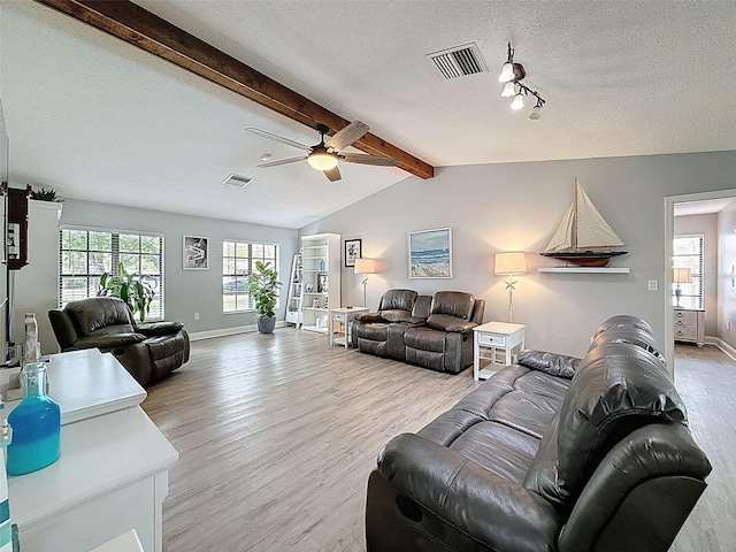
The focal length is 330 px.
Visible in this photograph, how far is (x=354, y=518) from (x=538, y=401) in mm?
1330

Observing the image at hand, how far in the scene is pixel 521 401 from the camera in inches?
85.2

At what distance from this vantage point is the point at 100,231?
5.46 metres

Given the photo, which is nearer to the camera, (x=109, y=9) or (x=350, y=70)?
(x=109, y=9)

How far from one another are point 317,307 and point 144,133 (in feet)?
15.3

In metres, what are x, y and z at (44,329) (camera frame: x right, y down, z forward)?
(-4.09, 0.67, 4.22)

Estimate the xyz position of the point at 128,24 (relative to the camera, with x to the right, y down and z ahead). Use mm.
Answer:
(-1530, -1603, 2135)

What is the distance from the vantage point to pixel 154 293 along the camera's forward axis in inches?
237

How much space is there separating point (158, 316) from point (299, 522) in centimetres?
551

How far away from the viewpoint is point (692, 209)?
18.4 ft

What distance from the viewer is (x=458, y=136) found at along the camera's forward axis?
3.95 m

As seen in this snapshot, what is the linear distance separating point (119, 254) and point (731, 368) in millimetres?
9177

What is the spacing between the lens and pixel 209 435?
2.70 meters

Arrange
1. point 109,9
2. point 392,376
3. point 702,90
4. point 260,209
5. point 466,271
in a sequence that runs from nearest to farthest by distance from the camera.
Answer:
point 109,9, point 702,90, point 392,376, point 466,271, point 260,209

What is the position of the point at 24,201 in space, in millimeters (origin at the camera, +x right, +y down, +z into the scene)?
(-2440, -527, 2379)

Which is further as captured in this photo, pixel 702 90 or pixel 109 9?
pixel 702 90

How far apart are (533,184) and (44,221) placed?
6371 mm

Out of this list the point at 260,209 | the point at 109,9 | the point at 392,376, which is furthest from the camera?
the point at 260,209

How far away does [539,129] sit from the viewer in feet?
11.5

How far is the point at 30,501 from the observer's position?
0.85m

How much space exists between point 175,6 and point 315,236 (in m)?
5.17

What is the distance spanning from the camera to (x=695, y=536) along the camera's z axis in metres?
1.66

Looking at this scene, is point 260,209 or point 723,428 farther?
point 260,209
